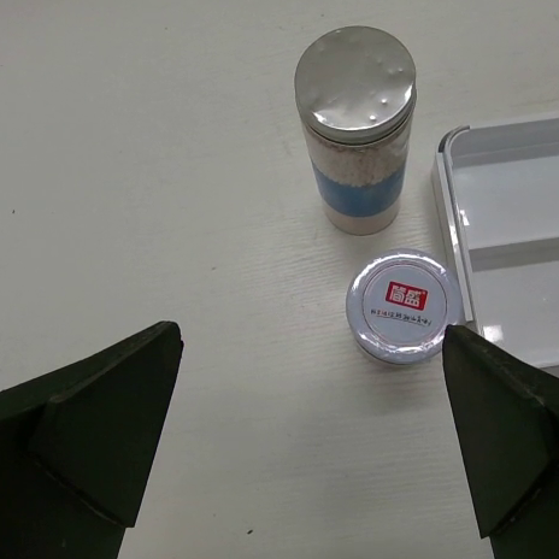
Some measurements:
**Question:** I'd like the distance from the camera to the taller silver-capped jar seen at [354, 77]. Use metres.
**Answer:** 0.218 metres

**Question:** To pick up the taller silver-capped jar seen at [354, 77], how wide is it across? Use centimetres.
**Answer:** 5.1 centimetres

